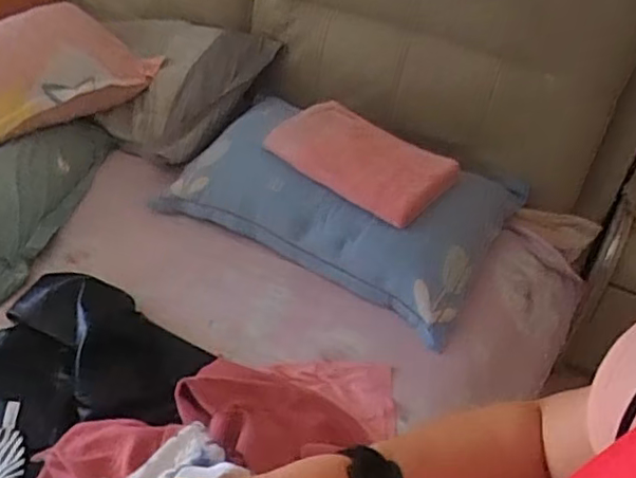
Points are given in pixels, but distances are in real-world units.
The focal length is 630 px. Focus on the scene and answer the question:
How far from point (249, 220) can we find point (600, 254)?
0.845 meters

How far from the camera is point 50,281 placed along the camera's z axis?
1.233 metres

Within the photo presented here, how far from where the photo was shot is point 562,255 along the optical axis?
4.978 ft

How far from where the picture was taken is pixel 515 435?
432 millimetres

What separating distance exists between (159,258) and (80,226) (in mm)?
201

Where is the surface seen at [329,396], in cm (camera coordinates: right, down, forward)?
(2.0, 28.0, 113.3)

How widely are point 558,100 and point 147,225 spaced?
1016 millimetres

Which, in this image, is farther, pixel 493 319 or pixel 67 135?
pixel 67 135

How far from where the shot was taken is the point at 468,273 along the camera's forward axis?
125.6 cm

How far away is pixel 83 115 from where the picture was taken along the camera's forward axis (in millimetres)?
1557

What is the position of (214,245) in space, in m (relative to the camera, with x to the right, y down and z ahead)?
(-0.224, 0.015, 1.378)

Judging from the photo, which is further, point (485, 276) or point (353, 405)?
point (485, 276)

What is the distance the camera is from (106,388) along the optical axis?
1.048m

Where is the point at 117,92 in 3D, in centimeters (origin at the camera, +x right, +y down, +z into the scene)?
(-50.1, -36.6, 158.7)

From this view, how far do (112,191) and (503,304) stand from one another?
0.916 m

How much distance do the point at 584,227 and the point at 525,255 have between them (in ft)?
0.671

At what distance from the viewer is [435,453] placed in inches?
16.47

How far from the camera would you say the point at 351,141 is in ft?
4.506

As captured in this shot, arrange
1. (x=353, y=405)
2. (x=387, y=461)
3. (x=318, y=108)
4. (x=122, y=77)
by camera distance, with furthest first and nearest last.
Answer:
1. (x=122, y=77)
2. (x=318, y=108)
3. (x=353, y=405)
4. (x=387, y=461)

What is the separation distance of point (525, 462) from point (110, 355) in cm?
83.4

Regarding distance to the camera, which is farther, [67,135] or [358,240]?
[67,135]

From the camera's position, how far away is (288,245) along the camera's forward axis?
1.337 m

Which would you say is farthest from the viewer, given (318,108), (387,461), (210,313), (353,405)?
(318,108)
